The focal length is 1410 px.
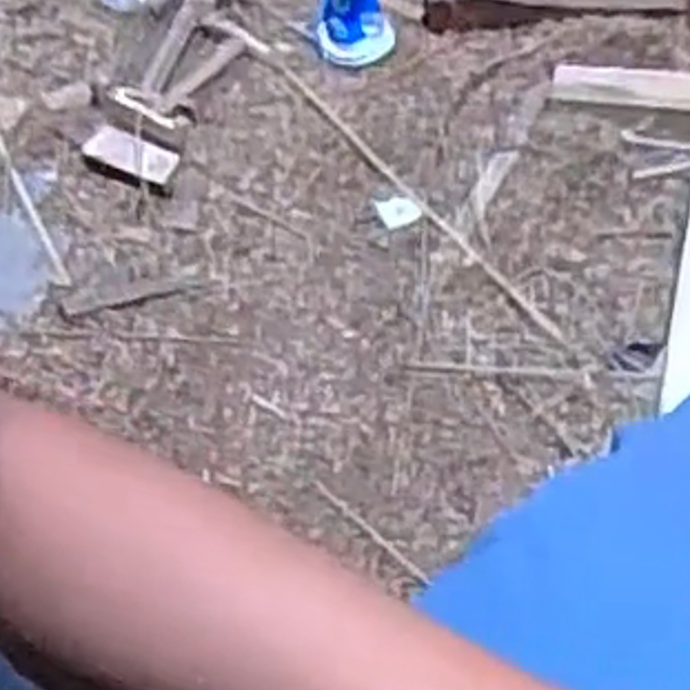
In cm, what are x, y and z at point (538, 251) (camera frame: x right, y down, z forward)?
(15.7, -7.5, 115.2)

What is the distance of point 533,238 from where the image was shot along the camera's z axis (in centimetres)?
115.9

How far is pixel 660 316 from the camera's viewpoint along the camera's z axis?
110.4 cm

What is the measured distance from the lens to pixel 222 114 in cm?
125.0

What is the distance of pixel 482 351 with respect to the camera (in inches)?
43.41

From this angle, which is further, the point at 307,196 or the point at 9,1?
the point at 9,1

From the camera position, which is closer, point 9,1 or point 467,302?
point 467,302

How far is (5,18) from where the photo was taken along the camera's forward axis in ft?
4.270

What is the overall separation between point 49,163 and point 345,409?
1.108ft

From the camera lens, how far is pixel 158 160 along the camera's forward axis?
1175 mm

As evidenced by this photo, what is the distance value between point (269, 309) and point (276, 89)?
238 millimetres

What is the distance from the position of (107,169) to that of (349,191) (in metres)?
0.201

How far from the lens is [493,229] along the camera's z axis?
1.166 metres

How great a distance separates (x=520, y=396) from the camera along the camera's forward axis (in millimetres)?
1072

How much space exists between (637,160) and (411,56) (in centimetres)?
22.9

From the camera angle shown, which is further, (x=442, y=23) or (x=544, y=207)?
(x=442, y=23)

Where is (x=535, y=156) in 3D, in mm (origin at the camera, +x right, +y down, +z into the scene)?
(162, -159, 1205)

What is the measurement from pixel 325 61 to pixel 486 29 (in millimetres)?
148

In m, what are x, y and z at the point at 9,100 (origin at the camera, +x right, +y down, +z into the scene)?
(-0.289, -0.210, 1.237)

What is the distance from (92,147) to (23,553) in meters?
0.838

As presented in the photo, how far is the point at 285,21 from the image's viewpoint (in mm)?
1303
